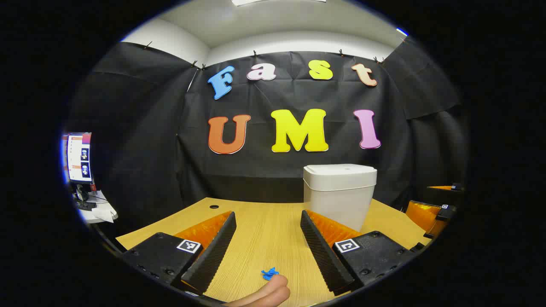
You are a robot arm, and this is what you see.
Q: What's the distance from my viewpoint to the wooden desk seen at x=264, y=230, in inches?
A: Estimated at 17.2 in.
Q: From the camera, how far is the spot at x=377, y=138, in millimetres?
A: 674 mm, roughly.
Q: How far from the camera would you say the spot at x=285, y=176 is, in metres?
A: It's 0.743 m away.
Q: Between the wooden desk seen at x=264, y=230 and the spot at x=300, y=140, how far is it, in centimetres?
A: Around 55.6 cm.
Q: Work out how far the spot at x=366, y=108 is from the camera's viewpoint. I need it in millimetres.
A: Its depth is about 695 mm.
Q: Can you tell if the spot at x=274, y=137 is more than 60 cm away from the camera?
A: Yes
